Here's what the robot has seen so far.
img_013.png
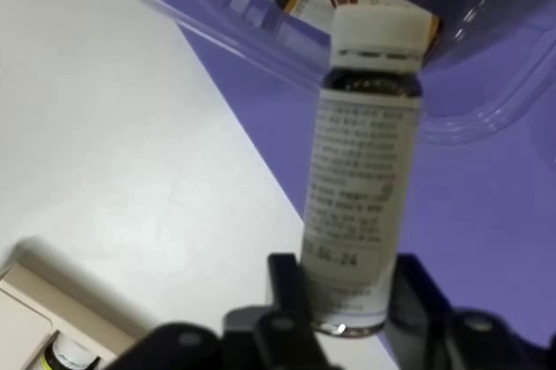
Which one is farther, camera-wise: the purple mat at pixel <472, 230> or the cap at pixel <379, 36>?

the purple mat

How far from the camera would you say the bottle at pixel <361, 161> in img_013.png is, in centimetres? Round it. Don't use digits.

fifteen centimetres

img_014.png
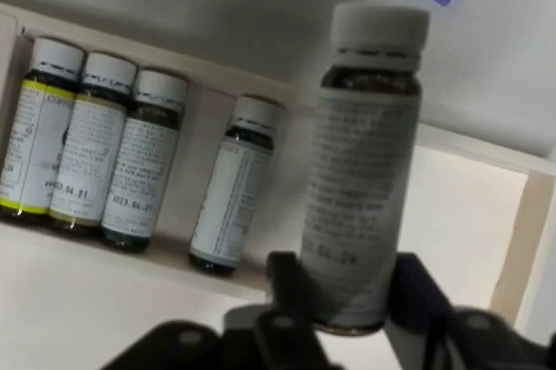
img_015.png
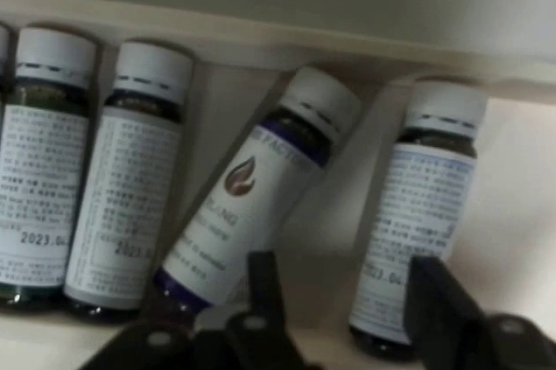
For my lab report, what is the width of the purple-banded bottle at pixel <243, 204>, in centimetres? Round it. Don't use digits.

two centimetres

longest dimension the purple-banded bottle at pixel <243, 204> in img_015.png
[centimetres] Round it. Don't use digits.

eight centimetres

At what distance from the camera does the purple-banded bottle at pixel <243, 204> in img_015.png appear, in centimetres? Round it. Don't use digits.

eighteen centimetres

